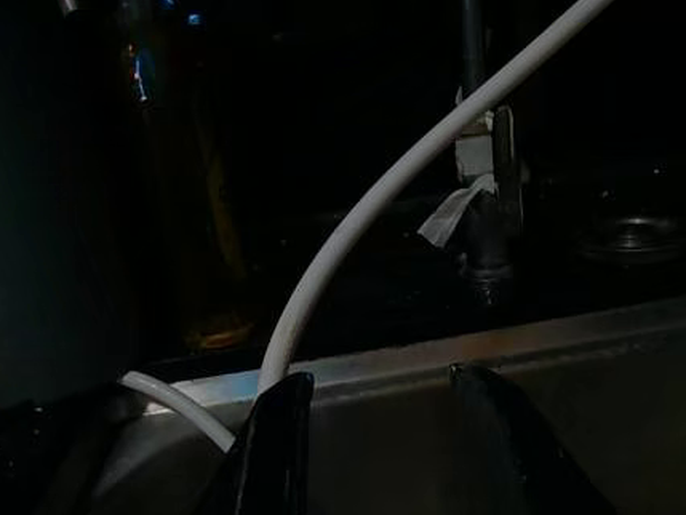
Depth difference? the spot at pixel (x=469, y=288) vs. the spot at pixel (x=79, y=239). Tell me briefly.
0.09 m, approximately.

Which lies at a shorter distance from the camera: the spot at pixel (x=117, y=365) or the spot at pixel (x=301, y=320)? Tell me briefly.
The spot at pixel (x=301, y=320) is nearer.

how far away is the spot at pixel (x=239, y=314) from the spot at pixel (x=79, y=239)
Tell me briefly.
About 0.12 m.

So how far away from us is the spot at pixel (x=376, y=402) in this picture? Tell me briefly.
Approximately 0.41 m.

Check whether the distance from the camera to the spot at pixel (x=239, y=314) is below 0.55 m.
Yes

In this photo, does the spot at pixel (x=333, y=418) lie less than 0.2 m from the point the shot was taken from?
No

